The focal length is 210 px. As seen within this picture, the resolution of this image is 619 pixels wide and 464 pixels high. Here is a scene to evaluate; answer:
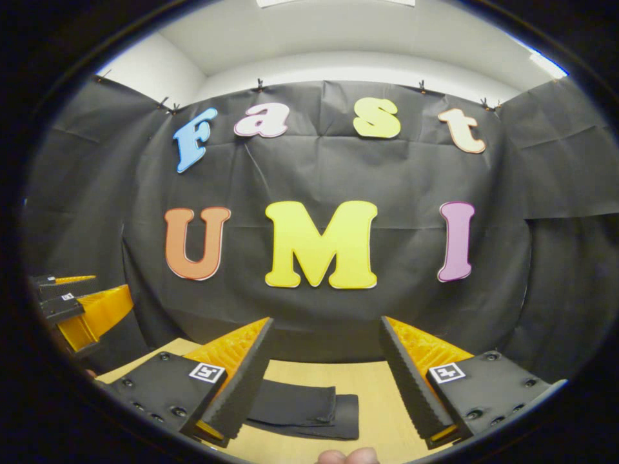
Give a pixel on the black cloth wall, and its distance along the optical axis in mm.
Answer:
(327, 309), 636 mm

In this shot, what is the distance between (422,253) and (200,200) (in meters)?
0.888

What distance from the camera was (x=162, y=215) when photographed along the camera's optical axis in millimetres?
796

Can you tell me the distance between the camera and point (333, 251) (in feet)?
2.176

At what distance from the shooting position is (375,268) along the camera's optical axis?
63.6cm

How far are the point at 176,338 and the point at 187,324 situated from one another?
0.129 m

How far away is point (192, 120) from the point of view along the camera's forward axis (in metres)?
0.866

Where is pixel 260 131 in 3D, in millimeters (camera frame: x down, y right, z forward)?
(-503, -225, 802)

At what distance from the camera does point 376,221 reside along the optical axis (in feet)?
2.152

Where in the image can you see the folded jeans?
[304,407]

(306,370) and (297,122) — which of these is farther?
(297,122)

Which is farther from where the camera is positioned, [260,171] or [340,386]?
[260,171]

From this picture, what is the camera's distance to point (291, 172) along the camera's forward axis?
73.6cm

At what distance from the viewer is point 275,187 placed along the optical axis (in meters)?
0.737

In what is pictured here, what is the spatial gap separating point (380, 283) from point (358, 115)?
778 millimetres

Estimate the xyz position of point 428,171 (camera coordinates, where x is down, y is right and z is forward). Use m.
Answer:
(-0.264, 0.438, 0.649)

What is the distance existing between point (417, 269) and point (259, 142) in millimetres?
822

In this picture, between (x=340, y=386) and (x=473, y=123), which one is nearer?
(x=340, y=386)

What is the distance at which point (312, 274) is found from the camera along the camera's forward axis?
66.3 centimetres
